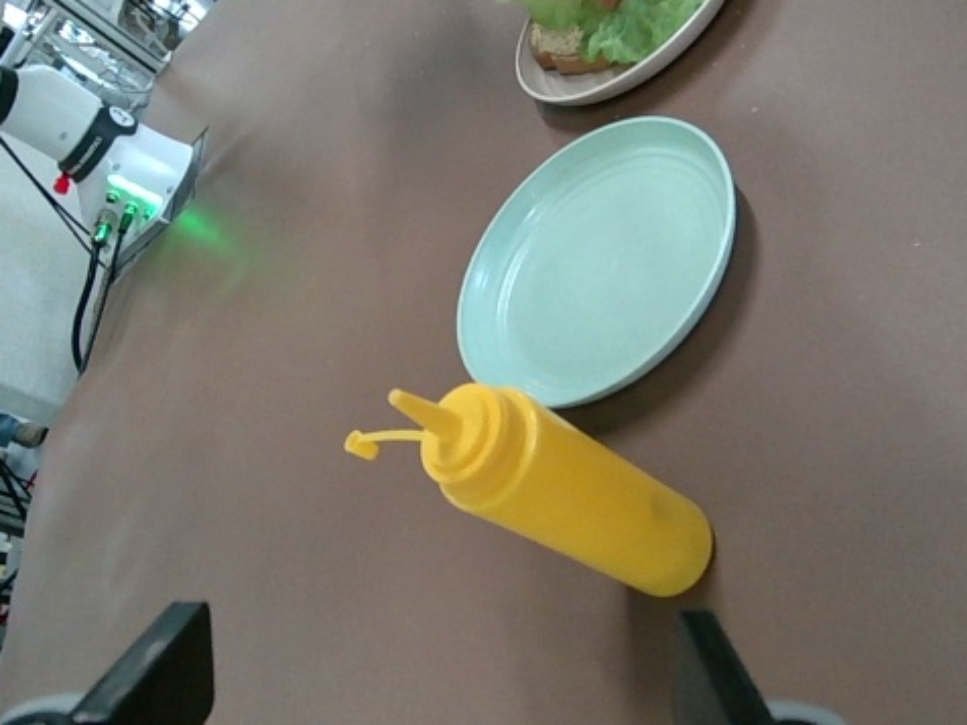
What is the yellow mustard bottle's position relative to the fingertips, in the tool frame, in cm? 1.4 cm right, 0.6 cm up and 11.0 cm forward.
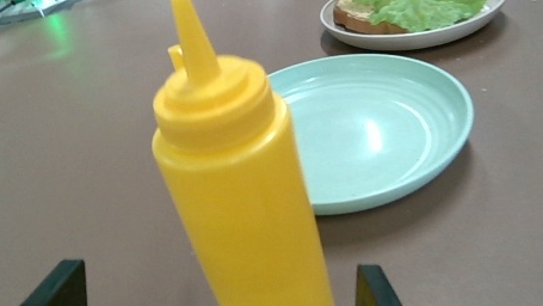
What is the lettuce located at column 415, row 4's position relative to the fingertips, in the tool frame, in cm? 17.6 cm right, 12.6 cm up and 31.8 cm forward.
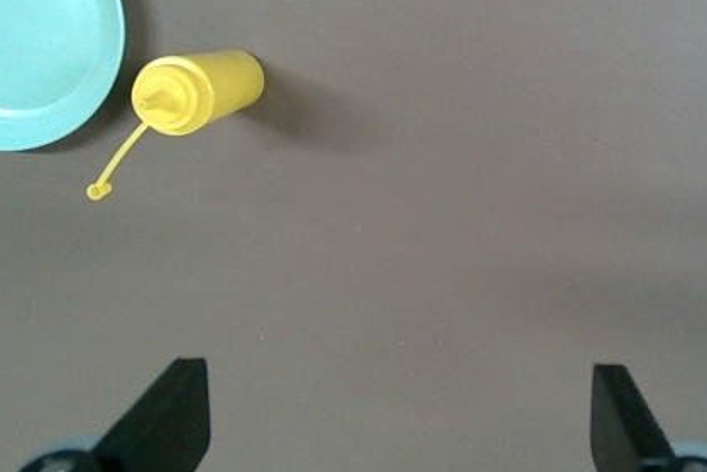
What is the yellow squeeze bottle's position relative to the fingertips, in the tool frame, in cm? 14.3 cm left, 6.1 cm up and 23.1 cm forward.
